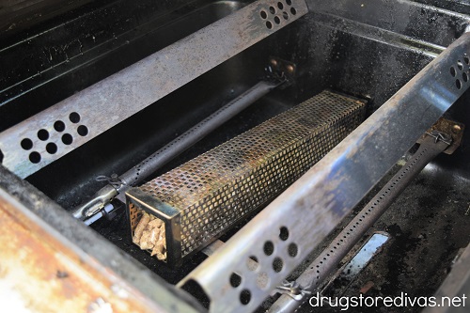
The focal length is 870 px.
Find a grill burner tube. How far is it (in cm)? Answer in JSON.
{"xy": [173, 148], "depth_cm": 95.7}
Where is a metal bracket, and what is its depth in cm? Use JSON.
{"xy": [446, 133], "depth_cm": 92.5}
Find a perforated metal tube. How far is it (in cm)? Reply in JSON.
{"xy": [242, 172], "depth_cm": 84.7}
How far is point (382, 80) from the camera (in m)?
0.945
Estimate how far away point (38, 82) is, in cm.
89.8
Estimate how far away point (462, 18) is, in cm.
88.9
